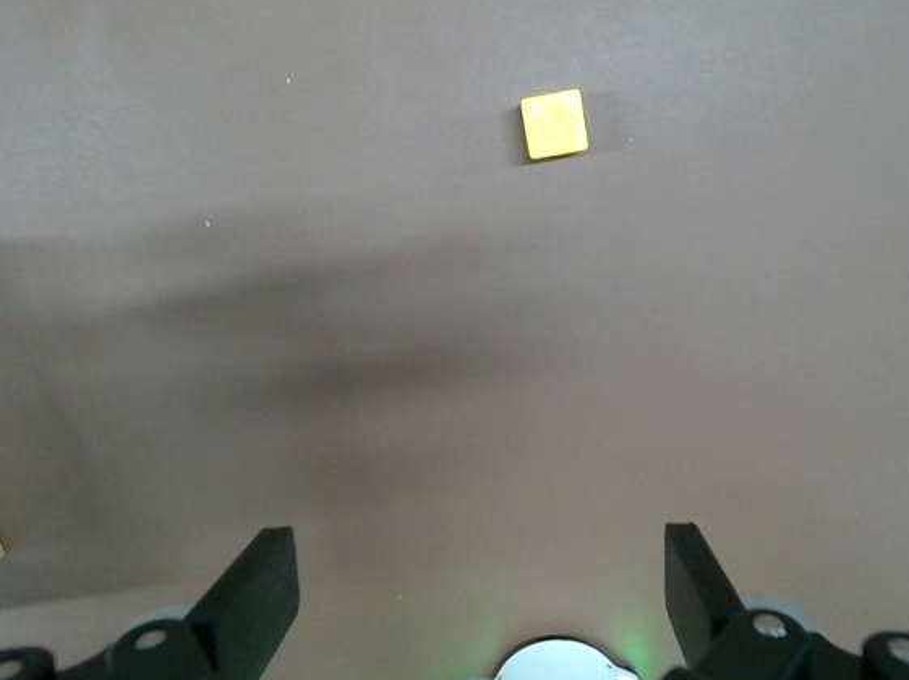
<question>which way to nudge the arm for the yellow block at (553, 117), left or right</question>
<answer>right</answer>
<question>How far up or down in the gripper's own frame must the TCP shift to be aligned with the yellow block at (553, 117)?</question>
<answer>Up 174 mm</answer>
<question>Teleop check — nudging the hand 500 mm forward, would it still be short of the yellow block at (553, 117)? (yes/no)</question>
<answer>No</answer>
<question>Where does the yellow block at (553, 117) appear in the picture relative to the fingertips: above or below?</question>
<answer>Above</answer>
